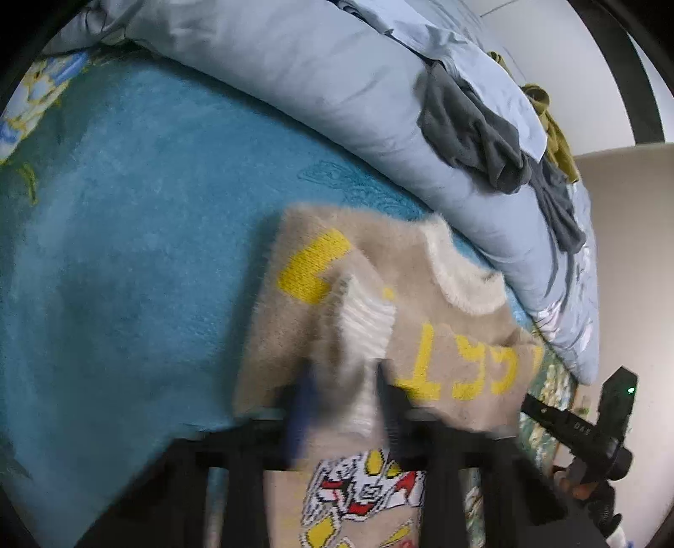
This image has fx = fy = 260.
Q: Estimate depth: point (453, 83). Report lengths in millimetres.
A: About 136 mm.
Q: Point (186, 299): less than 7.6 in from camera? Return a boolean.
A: True
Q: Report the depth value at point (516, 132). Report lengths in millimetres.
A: About 156 mm.
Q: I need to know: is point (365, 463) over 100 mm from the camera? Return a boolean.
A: True
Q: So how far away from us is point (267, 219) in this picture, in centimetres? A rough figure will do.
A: About 15 cm.
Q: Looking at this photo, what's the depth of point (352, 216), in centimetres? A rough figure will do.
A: About 15 cm.
